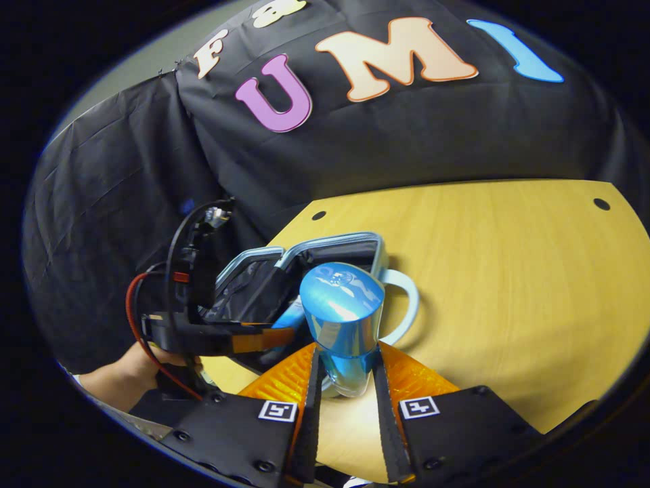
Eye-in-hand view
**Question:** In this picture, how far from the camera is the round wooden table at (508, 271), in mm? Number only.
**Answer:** 264

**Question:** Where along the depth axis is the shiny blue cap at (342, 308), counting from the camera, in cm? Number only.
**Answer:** 7.9

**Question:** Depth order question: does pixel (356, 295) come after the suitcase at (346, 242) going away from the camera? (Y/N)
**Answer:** N

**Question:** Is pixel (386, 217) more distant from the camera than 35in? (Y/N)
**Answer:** N

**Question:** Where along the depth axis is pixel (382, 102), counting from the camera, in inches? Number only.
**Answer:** 17.6

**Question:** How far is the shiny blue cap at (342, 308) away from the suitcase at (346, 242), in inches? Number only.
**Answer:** 14.0

